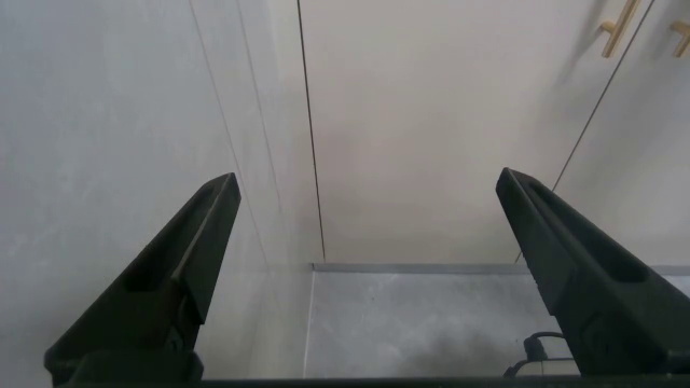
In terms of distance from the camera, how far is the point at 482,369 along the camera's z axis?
2.313 feet

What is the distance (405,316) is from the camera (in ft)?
2.531

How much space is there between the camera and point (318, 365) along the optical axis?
0.705 m

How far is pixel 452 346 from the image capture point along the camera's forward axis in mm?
732

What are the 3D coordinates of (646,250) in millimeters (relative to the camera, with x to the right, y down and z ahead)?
(642, 110, 740)

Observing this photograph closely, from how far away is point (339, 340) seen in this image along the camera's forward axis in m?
0.737

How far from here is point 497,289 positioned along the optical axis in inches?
31.99

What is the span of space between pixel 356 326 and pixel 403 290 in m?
0.138

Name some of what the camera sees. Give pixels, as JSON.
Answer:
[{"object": "cabinet", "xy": [431, 109]}]

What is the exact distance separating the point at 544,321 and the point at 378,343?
372mm

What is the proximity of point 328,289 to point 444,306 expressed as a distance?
10.40 inches

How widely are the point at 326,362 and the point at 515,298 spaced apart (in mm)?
449

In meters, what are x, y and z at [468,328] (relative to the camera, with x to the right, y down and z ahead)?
(0.267, 0.279, 0.756)

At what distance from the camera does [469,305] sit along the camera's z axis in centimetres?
78.7

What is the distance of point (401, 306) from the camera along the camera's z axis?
0.785 metres
